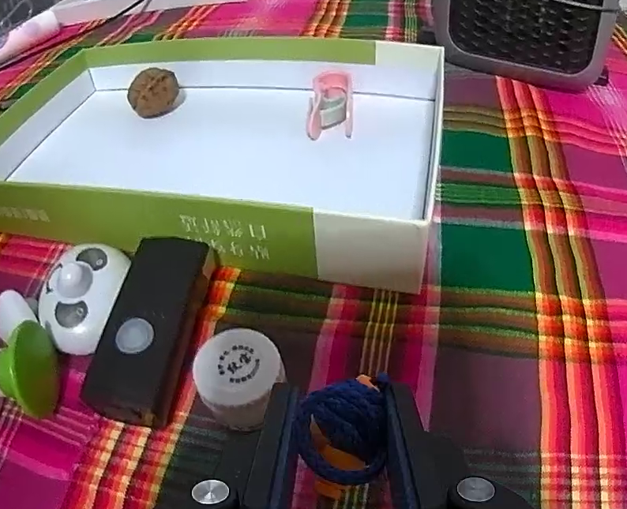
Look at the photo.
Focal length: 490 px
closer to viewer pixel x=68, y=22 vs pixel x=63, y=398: pixel x=63, y=398
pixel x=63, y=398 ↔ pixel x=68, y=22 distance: 49.4cm
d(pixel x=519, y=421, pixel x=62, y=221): 19.3cm
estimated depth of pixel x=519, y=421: 13.6cm
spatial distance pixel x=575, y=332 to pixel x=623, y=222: 7.5cm
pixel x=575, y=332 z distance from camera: 15.6cm
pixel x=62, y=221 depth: 19.0cm
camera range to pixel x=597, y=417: 13.3cm
